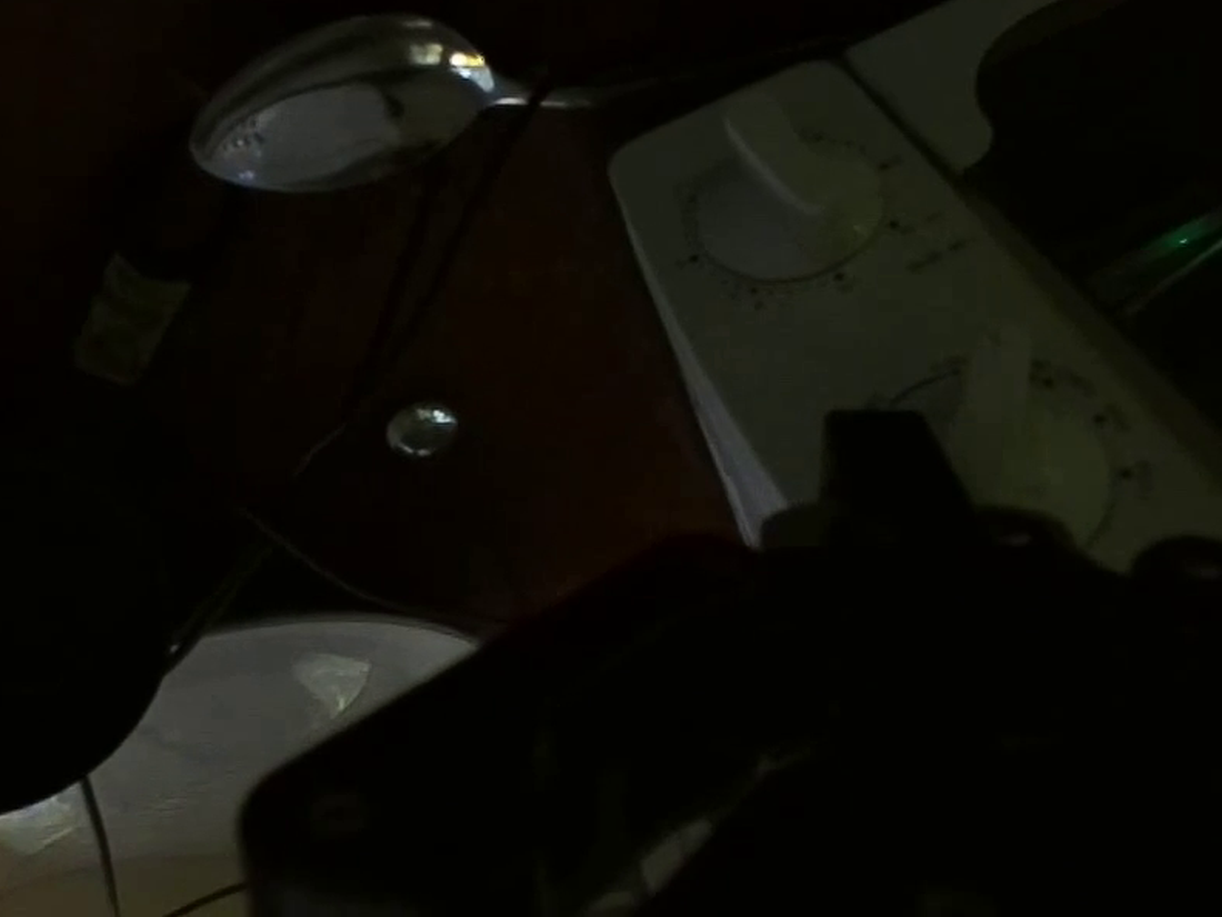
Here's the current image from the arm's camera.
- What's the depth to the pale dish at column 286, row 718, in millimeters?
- Roughly 402 mm.
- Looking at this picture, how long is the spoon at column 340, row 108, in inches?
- Roughly 2.3 in.
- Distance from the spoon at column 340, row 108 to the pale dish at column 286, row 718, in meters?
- Roughly 0.258 m.
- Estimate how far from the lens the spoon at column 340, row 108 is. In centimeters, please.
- Roughly 22.8 cm.
